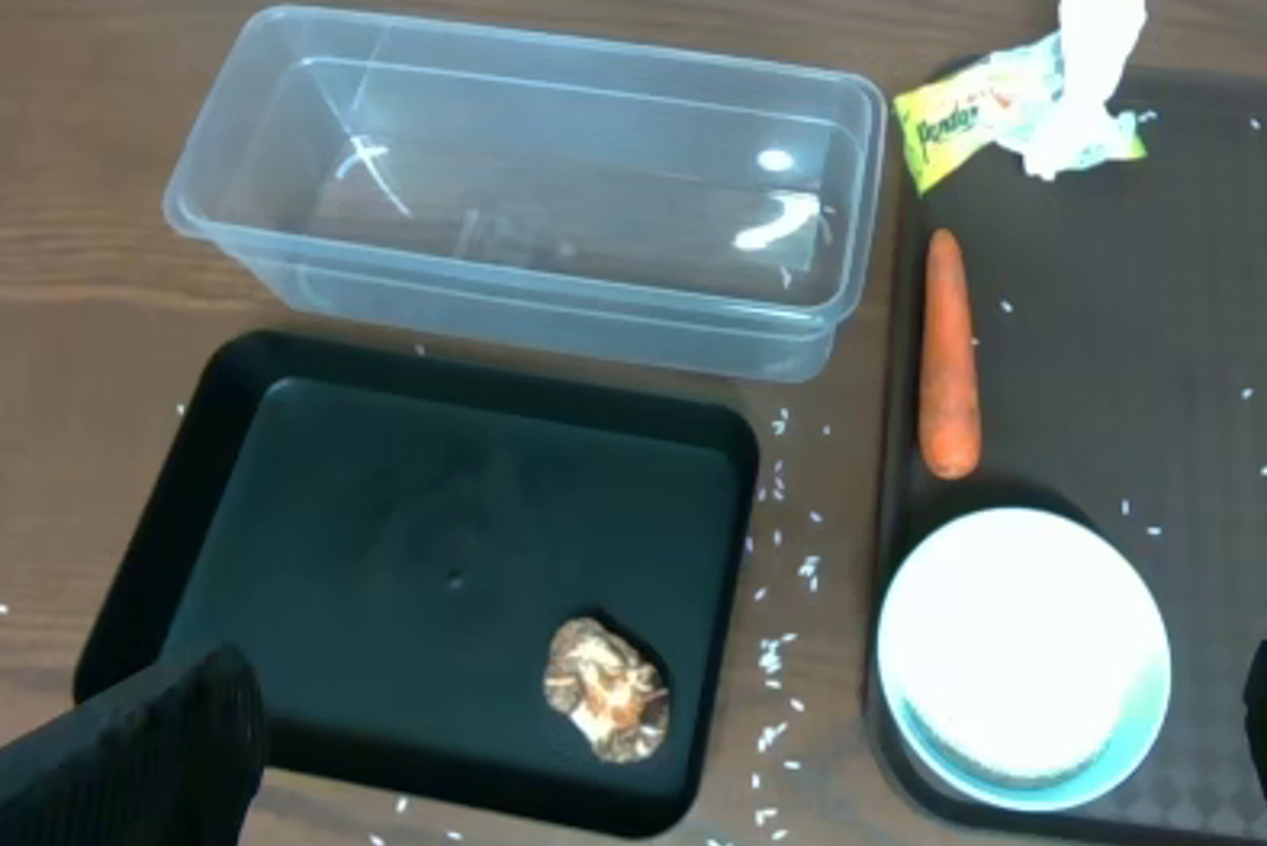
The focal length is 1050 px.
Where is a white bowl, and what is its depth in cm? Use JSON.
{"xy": [1020, 644], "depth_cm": 45.8}
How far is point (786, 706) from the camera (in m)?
0.466
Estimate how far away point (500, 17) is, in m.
0.640
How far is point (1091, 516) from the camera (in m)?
0.499
